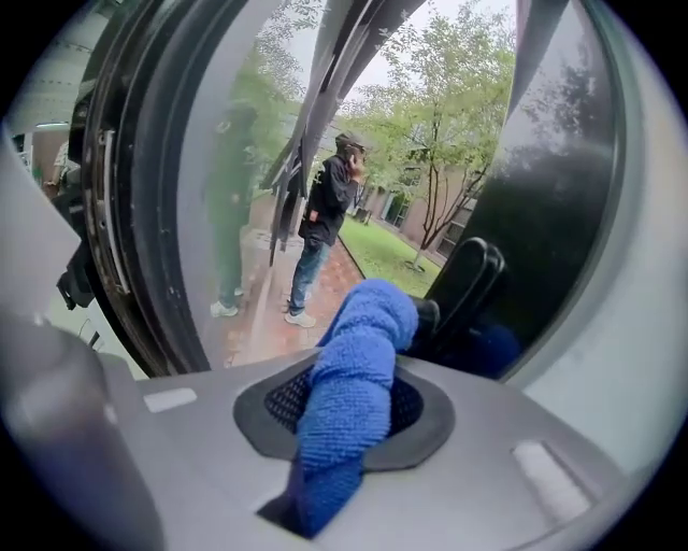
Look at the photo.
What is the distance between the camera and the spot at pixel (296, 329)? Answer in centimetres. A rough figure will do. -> 144 cm.
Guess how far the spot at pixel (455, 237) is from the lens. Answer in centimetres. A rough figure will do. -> 576 cm.
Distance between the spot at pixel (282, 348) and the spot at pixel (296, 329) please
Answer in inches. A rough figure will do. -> 9 in.
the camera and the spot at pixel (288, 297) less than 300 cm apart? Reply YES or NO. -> YES.
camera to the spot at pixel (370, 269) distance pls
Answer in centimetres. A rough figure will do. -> 315 cm.
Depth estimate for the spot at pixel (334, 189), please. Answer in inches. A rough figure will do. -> 39 in.
